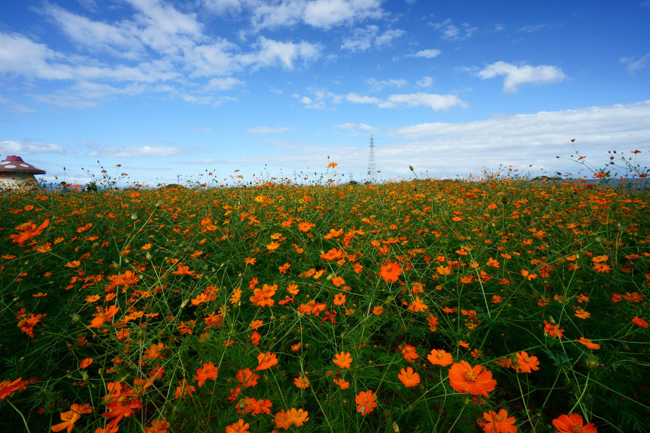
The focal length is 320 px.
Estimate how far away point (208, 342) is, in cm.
53.6
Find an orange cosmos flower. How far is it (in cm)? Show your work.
Pixel: (471, 379)
Edge pixels: (449, 372), (495, 387)
Span in pixels = sqrt((495 - 449)^2 + (387 - 372)^2) = 48 px
True span ≈ 5.8 cm
Distance from the camera = focal length * true span / span in pixels = 320 * 5.8 / 48 = 38.7 cm
